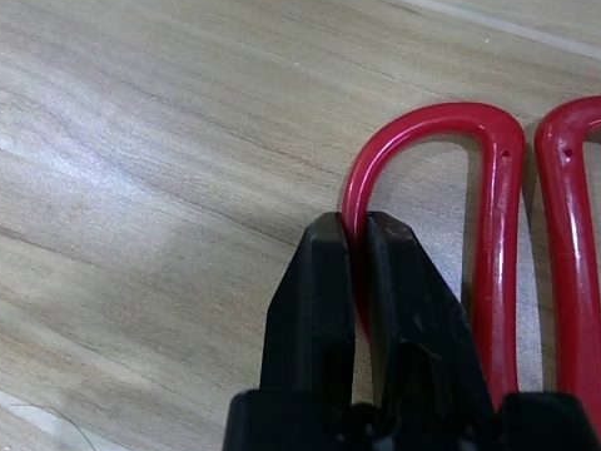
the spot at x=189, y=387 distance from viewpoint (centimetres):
11.8
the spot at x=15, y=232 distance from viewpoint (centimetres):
13.1
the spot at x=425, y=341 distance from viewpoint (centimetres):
7.6
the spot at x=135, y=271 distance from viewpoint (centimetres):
12.5
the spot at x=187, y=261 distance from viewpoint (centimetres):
12.4
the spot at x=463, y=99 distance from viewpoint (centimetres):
12.3
